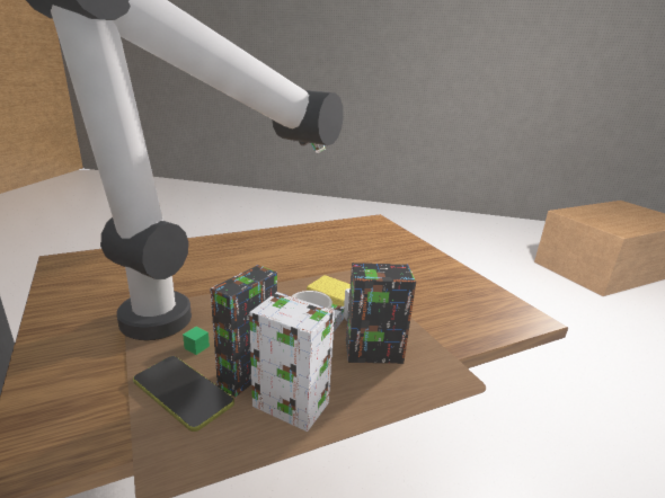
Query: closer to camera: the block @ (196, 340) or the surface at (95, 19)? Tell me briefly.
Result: The surface at (95, 19), I think.
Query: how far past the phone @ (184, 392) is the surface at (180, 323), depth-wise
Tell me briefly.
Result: Something like 14.4 centimetres.
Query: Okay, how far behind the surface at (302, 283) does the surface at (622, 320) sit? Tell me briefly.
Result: That's about 136.2 centimetres.
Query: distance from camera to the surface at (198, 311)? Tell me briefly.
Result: 84.9 centimetres or so.
